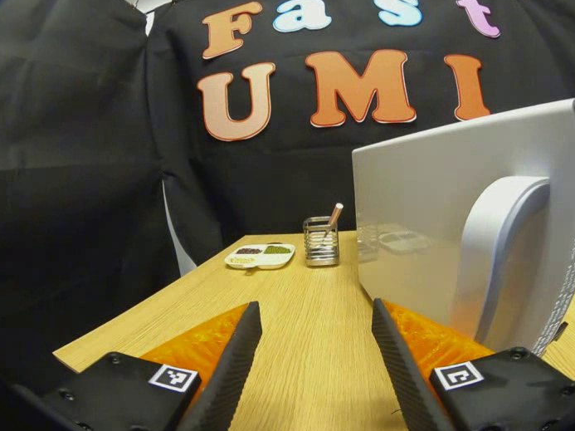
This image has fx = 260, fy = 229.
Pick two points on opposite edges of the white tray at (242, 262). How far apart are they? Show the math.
Actual span ≈ 16.7 cm
Edge pixels: (227, 256), (292, 256)
Apparent span = 292 − 227 = 65 px
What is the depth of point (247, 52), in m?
0.861
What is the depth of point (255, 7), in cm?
84.7
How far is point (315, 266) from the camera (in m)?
0.591
